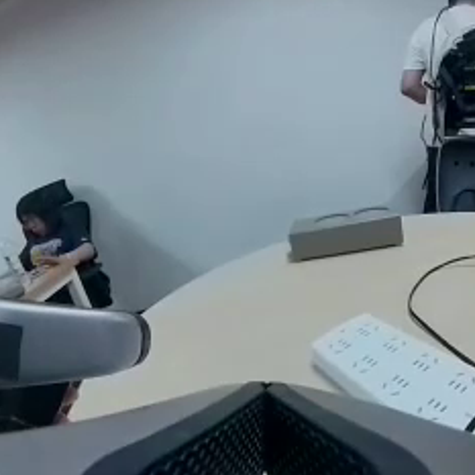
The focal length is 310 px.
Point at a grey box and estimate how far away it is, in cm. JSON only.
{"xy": [370, 227], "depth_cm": 60.1}
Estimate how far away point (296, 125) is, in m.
1.816
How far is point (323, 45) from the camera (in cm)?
169.8
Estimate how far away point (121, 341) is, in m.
0.113
